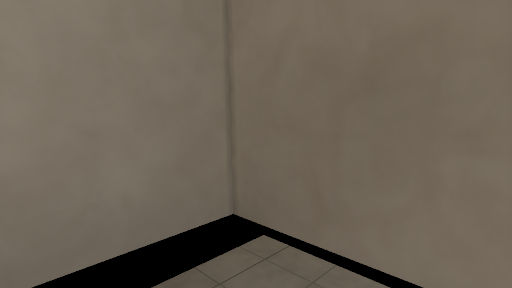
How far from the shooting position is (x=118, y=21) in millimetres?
1568

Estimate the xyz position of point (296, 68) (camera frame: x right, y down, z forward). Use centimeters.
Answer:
(22.1, -41.1, 169.8)

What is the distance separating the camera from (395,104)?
4.428ft

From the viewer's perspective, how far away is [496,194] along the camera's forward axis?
1135mm

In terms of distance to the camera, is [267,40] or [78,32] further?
[267,40]

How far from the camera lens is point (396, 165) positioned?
54.27 inches

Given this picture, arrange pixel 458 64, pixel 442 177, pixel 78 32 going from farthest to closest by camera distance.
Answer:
pixel 78 32 > pixel 442 177 > pixel 458 64

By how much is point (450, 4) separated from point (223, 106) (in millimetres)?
1352

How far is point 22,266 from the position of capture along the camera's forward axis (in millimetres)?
1382

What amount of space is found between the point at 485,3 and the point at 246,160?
144.6 cm

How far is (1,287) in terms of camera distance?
4.382 ft

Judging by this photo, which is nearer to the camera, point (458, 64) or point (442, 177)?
point (458, 64)

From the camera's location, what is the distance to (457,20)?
45.45 inches

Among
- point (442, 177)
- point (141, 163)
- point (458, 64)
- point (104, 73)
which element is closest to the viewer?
point (458, 64)

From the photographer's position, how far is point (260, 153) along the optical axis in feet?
6.486

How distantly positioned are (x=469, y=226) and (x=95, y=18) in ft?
6.115

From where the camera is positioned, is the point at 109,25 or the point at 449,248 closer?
the point at 449,248

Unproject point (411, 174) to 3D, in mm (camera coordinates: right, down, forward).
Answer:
(667, 131, 1338)

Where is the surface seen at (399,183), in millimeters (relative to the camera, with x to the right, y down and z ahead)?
(635, 175, 1379)

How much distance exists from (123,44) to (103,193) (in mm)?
770

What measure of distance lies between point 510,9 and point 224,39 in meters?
1.476

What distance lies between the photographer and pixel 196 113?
194.7 cm

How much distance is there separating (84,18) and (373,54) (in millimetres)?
1342
